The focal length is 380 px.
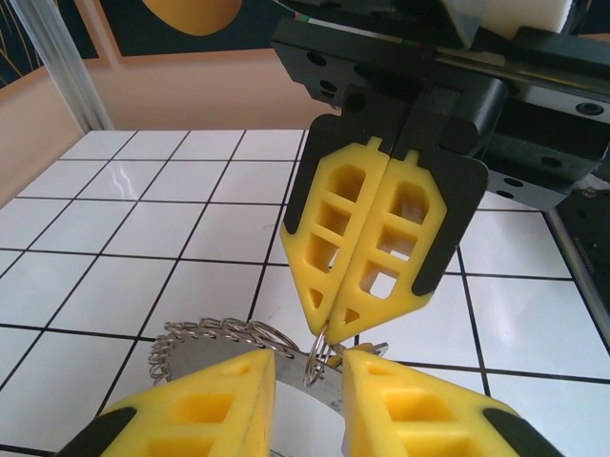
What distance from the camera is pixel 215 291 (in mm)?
379

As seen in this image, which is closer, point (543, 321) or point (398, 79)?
point (398, 79)

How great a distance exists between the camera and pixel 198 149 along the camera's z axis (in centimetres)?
59.5

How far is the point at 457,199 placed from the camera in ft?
0.33

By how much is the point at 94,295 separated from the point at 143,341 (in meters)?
0.09

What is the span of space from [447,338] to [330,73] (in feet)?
0.88

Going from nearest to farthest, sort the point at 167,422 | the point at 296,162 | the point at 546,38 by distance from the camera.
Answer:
1. the point at 167,422
2. the point at 546,38
3. the point at 296,162

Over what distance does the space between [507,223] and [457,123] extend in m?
0.37

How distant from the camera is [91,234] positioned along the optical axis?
0.46 m

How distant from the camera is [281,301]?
1.194 feet

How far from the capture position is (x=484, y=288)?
1.156 feet

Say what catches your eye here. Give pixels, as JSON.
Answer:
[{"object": "split ring", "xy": [315, 361]}, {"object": "flat silvery band", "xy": [195, 358]}]

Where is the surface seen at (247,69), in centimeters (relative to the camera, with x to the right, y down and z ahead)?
(-9.2, -26.6, 62.0)

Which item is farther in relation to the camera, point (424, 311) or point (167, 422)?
point (424, 311)

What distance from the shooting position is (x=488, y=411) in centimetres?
6.3

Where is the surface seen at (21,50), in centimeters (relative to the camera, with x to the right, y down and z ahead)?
(-44.2, -28.2, 58.6)

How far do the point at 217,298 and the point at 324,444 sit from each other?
16.8 centimetres

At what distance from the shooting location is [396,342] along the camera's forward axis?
0.32 m
